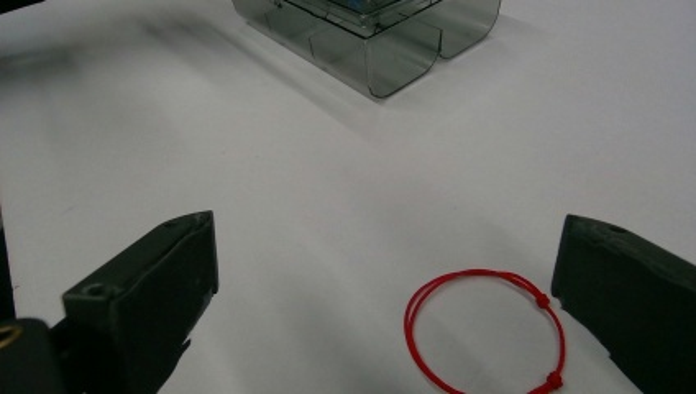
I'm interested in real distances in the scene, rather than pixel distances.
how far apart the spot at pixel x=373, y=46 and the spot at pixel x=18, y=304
Roughly 8.4 in.
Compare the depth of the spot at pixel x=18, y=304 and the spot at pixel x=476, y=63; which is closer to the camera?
The closer one is the spot at pixel x=18, y=304.
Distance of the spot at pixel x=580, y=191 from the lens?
About 6.5 in.
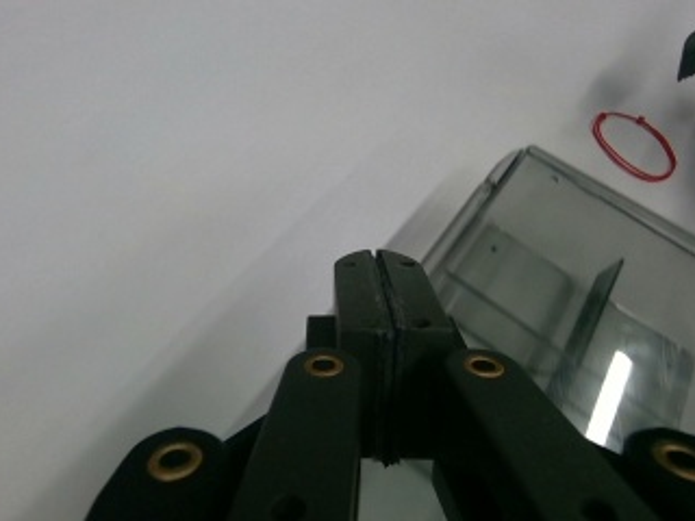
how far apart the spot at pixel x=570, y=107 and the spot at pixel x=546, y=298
Roughly 5.8 in.
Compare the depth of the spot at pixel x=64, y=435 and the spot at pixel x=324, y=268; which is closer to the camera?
The closer one is the spot at pixel x=64, y=435.
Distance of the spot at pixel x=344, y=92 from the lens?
About 10.6 in.
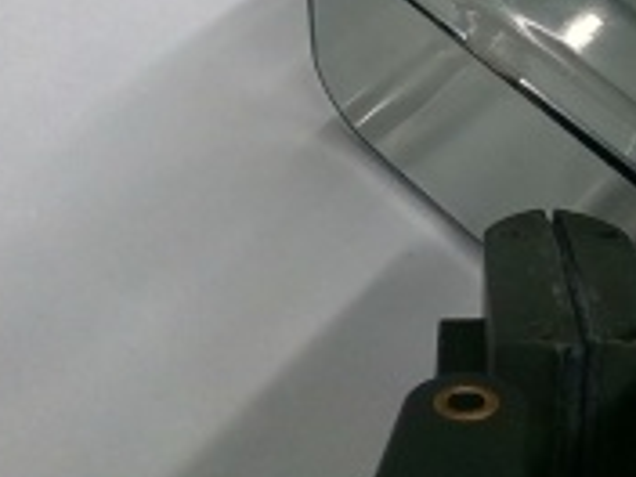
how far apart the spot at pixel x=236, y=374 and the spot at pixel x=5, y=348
Roughly 1.4 in.
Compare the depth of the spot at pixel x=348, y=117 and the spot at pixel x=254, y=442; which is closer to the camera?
The closer one is the spot at pixel x=254, y=442.
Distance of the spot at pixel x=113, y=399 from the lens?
About 5.0 in.
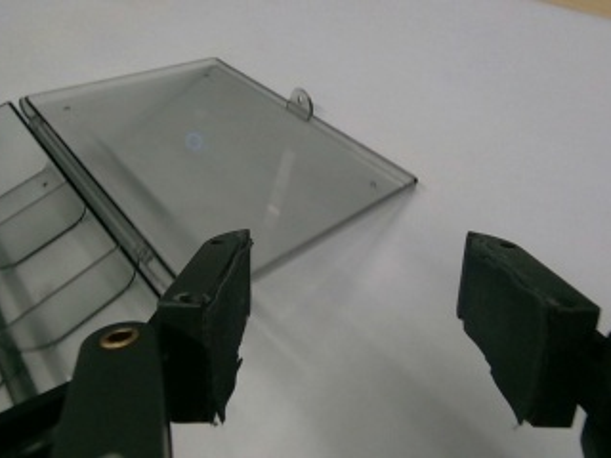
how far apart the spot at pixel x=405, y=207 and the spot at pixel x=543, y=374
Roughly 5.5 in.
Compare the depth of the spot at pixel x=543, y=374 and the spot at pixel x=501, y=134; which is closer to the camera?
The closer one is the spot at pixel x=543, y=374.
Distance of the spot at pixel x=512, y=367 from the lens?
About 2.9 in.
